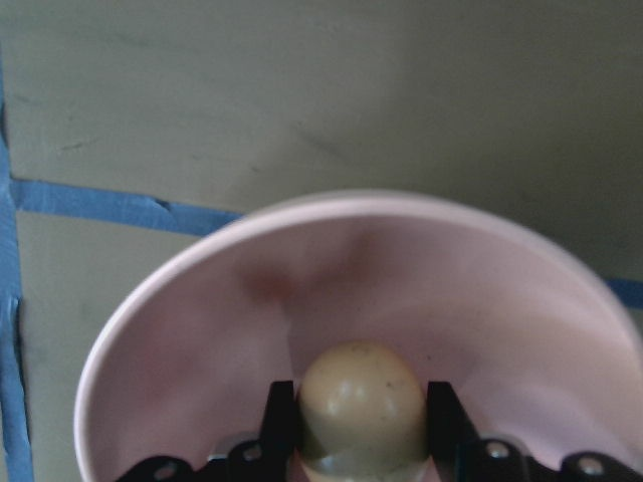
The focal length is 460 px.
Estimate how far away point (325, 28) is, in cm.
12.3
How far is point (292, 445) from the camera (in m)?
0.13
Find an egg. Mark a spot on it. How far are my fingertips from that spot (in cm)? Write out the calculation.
Where the fingertips would meet: at (360, 409), depth ≈ 16.0 cm
Egg: at (363, 402), depth ≈ 12.7 cm
Ahead = object depth − fingertip depth = 12.7 − 16.0 = -3.3 cm
Right of the fingertips ≈ -0.2 cm
Down from the fingertips ≈ -1.4 cm
Total distance = √(ahead² + right² + down²) = √((-3.3)² + (-0.2)² + (-1.4)²) = 3.6 cm
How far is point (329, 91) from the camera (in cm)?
12.9
